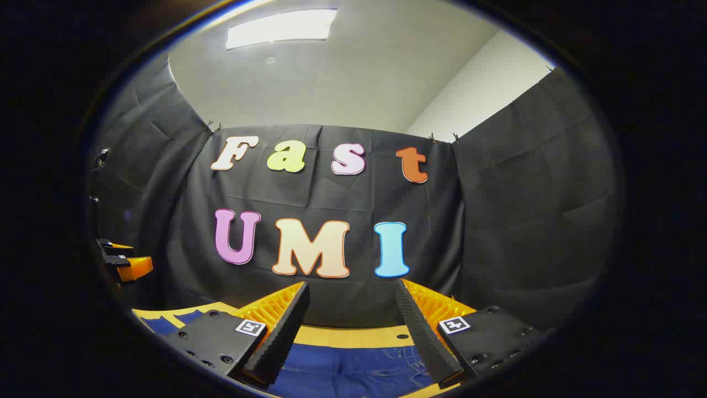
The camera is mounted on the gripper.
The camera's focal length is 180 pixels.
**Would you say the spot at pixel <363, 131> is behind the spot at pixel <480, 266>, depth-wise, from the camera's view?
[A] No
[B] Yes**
B

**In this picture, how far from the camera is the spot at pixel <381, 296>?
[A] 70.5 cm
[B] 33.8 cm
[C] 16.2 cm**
A

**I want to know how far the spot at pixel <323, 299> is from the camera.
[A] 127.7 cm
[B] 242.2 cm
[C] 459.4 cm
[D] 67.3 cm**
D

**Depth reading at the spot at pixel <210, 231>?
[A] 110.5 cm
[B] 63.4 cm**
B

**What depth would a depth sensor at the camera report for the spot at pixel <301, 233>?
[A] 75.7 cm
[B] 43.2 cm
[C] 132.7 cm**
A

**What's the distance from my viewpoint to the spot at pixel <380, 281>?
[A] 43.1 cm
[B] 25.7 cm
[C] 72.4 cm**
C

